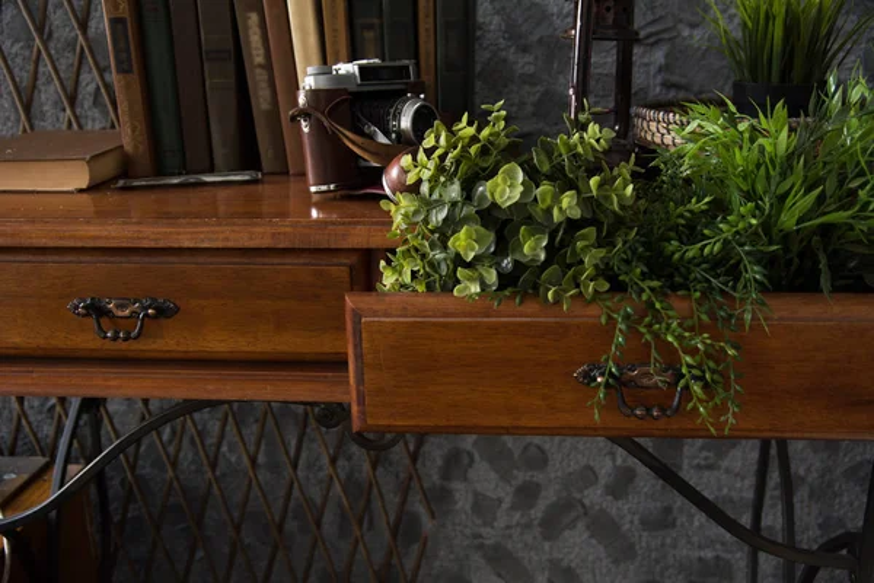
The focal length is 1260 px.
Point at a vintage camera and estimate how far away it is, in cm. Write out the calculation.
Position in the image: (360, 114)
Endpoints: (306, 165), (415, 70)
Span in pixels = sqrt((415 - 306)**2 + (165 - 70)**2) = 145 px
Actual span ~ 14.4 cm
Distance = focal length * actual span / span in pixels = 1260 * 14.4 / 145 = 125.1 cm
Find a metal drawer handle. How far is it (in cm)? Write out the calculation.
Position in the image: (123, 314)
Endpoints: (70, 311), (178, 312)
Span in pixels = sqrt((178 - 70)**2 + (312 - 311)**2) = 108 px
Actual span ~ 10.0 cm
Distance = focal length * actual span / span in pixels = 1260 * 10.0 / 108 = 116.7 cm
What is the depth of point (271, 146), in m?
1.39
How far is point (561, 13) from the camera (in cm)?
149.6
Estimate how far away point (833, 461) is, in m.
1.64
